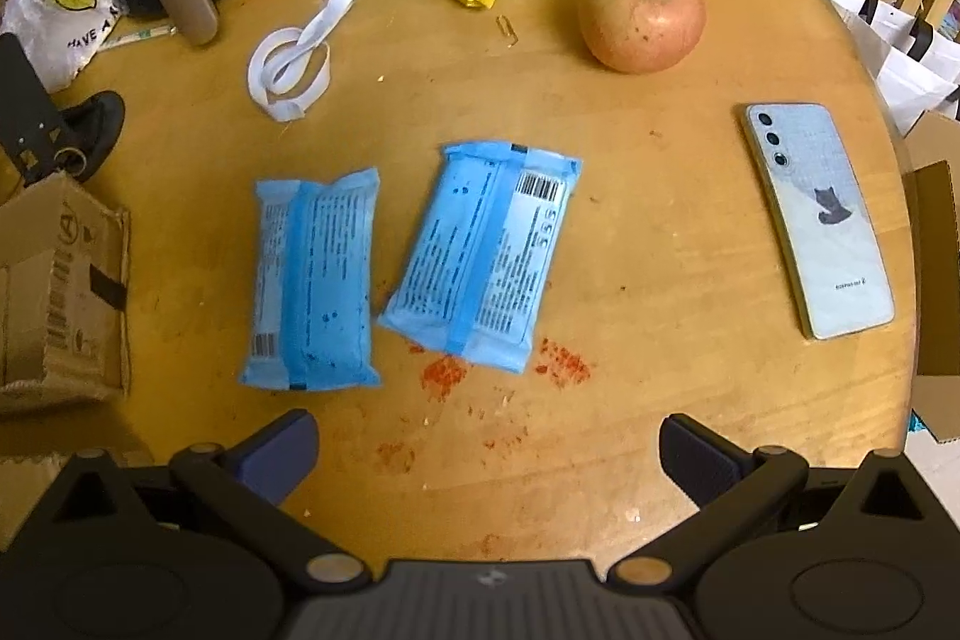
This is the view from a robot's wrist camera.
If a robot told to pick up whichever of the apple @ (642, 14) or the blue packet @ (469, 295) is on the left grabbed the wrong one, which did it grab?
the apple

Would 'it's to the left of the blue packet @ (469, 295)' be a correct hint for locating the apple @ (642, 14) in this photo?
no

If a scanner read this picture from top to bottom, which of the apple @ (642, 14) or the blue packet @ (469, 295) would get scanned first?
the apple

